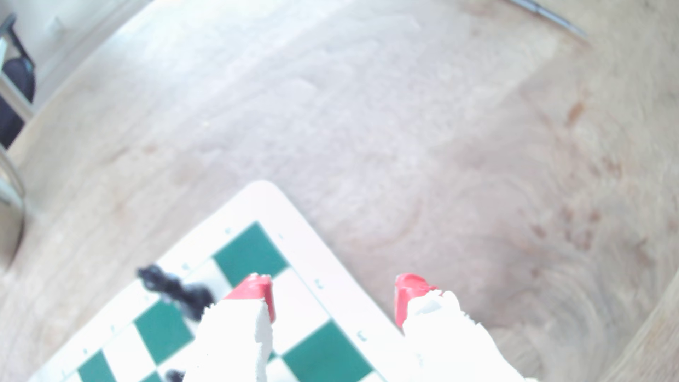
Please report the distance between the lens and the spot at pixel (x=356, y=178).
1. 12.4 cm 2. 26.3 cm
2.
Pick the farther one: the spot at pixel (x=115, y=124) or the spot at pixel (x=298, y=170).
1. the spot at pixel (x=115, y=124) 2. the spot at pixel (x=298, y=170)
1.
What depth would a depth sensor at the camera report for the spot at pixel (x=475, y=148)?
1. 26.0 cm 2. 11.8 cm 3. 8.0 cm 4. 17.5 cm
1.
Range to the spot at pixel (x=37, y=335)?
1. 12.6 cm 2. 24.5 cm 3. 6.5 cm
2.
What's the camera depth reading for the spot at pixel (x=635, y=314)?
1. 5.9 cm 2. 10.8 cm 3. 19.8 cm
3.
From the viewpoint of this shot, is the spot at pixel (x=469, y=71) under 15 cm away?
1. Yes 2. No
2.
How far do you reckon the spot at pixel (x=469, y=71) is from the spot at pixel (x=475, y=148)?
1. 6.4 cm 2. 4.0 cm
1.
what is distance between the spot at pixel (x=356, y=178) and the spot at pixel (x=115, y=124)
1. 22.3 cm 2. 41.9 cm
1.
